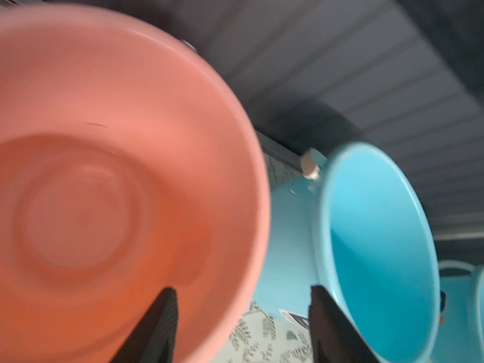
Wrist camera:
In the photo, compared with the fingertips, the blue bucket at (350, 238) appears higher.
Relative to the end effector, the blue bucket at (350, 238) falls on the right.
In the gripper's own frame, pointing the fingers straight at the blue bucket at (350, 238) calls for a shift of 15.6 cm to the right and 20.6 cm down.
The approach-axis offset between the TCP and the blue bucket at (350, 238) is 23.5 cm.
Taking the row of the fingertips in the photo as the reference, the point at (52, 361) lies below it.
